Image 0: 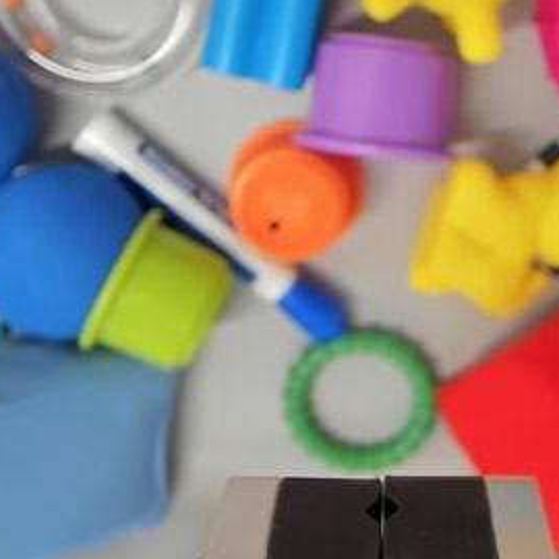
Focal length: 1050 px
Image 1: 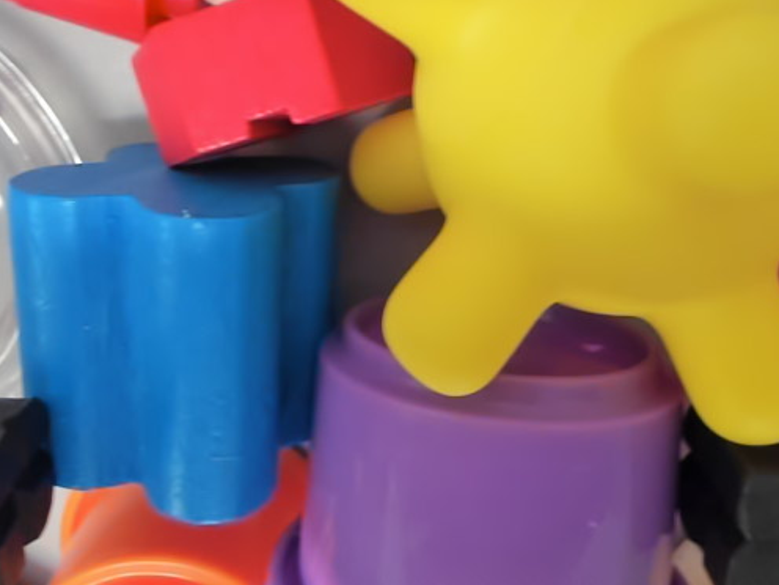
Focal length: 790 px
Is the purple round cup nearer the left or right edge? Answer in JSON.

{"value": "right"}

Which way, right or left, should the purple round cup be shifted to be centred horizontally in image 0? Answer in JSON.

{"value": "left"}

